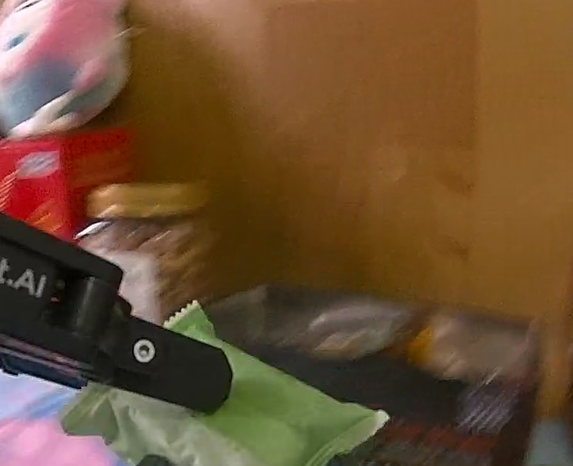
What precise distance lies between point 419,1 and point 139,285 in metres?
0.301

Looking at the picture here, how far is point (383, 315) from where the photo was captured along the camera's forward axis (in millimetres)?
370

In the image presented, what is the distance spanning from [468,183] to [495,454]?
240mm

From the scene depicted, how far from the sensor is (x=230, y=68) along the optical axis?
484mm

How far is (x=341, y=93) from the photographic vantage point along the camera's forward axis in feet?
1.481

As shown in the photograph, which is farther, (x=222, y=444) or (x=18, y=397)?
(x=18, y=397)

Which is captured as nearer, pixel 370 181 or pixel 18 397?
pixel 18 397

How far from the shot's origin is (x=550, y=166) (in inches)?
15.72

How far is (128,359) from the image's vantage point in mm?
110

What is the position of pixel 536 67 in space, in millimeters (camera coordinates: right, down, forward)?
(187, -130, 390)

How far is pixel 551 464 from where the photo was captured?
30.6 centimetres

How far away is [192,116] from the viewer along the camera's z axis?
0.504 m

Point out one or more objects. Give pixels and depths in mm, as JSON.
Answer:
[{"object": "plush toy", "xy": [30, 62], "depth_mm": 422}, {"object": "packet", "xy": [237, 454], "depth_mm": 127}]

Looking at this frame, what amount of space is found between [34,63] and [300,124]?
225 mm

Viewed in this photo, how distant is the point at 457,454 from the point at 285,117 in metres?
0.313

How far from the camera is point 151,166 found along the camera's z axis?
0.526m

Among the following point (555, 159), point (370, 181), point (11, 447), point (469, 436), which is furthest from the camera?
point (370, 181)

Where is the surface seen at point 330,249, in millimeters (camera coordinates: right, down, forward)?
(37, 14, 478)
